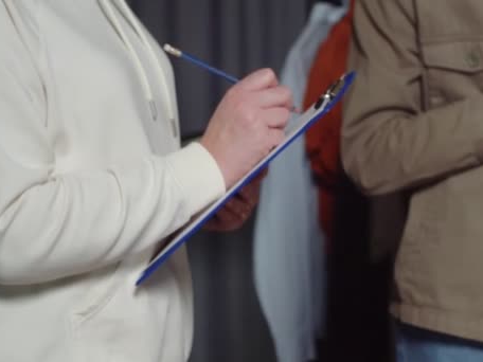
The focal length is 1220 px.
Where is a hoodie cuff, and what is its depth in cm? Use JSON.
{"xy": [197, 176], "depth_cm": 123.5}
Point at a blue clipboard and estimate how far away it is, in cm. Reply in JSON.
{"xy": [254, 172], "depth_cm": 122.2}
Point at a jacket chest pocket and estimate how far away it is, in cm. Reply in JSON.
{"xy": [470, 69], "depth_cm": 148.6}
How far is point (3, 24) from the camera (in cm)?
115.8
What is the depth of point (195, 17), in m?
1.99
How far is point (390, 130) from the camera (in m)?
1.52
